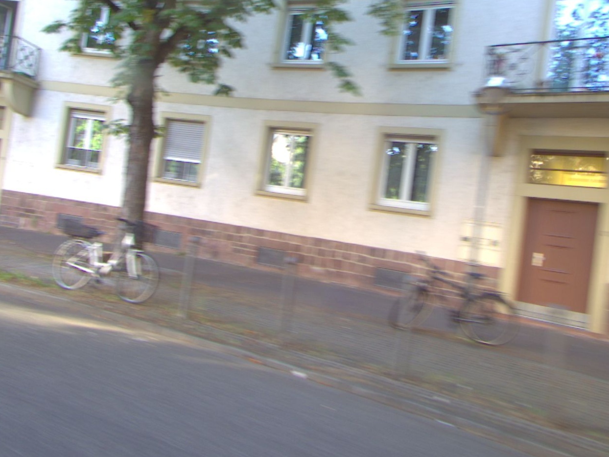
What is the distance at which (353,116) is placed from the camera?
10.8 meters

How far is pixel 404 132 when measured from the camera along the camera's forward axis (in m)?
10.2

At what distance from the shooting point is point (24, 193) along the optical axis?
46.1 feet

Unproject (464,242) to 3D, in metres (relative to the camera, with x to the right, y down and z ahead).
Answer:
(3.23, 0.27, 9.47)

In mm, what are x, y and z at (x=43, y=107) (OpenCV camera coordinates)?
(-7193, -3232, 13982)

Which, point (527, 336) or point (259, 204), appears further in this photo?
point (259, 204)

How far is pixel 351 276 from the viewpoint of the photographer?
1064cm

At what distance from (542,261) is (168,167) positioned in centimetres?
939

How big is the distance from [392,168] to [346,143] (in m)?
1.21

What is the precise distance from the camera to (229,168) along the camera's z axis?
12217 mm

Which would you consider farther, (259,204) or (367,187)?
(259,204)

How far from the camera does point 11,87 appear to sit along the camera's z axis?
13.3 metres

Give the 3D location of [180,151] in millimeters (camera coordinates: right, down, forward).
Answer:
(-3209, -1939, 12933)

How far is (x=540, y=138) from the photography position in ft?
28.8

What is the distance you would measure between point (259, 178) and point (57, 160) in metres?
6.01

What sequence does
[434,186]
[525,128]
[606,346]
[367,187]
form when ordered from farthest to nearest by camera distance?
[367,187] > [434,186] > [525,128] > [606,346]

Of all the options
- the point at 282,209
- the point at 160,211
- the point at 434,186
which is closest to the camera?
the point at 434,186

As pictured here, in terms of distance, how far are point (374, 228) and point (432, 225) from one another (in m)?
1.29

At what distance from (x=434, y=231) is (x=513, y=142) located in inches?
89.8

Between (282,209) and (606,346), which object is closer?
(606,346)

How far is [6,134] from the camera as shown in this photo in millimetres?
14196

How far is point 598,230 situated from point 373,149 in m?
4.72

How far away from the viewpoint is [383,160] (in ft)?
34.8
